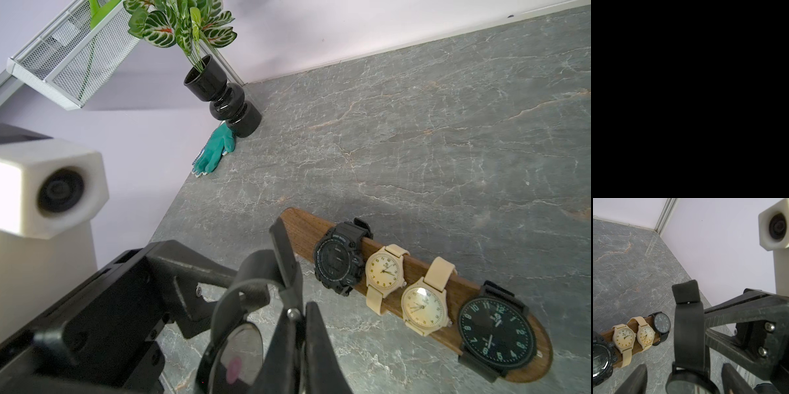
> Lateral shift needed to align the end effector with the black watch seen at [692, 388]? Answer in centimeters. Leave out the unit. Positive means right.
0.6
